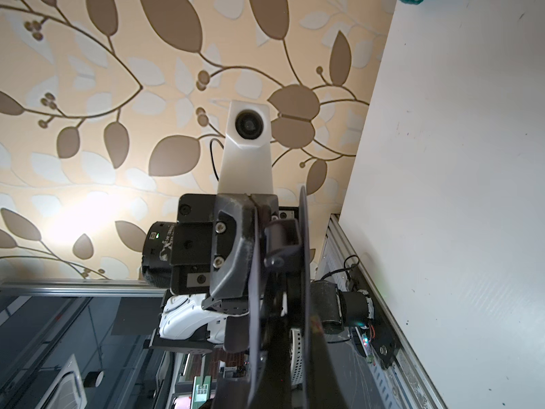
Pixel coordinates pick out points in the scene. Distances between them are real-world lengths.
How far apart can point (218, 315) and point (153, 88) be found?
20.23 inches

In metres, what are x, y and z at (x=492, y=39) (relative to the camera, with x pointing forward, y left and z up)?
(0.244, -0.266, 0.187)

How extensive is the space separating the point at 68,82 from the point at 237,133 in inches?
22.78

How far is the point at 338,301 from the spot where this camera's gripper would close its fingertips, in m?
0.395

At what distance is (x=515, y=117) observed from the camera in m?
0.215

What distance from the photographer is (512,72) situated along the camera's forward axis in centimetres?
22.1

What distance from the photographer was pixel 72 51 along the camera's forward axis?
541mm

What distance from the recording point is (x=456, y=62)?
293 millimetres

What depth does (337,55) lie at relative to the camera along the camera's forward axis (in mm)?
547

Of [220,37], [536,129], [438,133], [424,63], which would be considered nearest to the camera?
[536,129]

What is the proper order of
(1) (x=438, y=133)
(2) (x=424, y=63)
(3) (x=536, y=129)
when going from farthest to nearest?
(2) (x=424, y=63), (1) (x=438, y=133), (3) (x=536, y=129)

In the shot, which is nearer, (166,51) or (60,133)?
(166,51)

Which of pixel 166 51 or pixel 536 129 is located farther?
pixel 166 51

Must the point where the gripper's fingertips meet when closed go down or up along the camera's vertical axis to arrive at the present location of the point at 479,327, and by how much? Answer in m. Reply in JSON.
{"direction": "down", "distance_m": 0.086}

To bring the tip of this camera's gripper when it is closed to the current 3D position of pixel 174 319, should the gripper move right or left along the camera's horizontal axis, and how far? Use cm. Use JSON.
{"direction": "left", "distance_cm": 14.7}

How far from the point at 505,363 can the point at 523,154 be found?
0.671 ft

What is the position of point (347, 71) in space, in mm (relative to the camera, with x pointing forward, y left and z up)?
(562, -195, 317)

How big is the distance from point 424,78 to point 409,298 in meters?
0.346

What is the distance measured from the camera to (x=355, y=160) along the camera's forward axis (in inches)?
23.74

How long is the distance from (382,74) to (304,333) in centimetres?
58.1

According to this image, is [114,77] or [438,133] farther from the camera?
[114,77]

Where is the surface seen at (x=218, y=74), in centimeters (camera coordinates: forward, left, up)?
(56.5, 12.4, 29.2)

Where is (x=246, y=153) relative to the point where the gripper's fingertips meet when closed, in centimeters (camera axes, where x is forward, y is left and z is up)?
(12.8, 3.5, 9.5)

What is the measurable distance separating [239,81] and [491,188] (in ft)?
1.771

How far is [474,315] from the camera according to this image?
250 millimetres

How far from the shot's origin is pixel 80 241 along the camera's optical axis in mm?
744

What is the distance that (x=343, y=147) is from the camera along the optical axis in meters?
0.641
